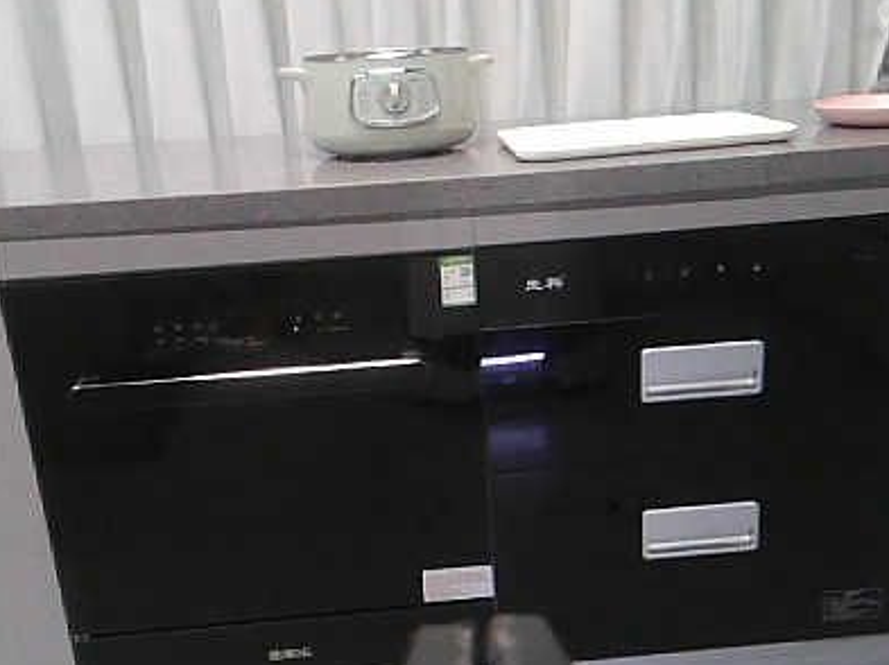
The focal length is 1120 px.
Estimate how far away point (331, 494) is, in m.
1.489
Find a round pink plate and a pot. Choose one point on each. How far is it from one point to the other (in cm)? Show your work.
Round pink plate: at (883, 109), depth ≈ 150.1 cm
Pot: at (394, 100), depth ≈ 147.6 cm
Offset in the image plane ≈ 65.1 cm
Depth offset = 150.1 − 147.6 = 2.5 cm
Distance = √(offset in the image plane² + depth offset²) = √(65.1² + 2.5²) = 65.1 cm
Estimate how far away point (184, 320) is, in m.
1.397
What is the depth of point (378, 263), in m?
1.393
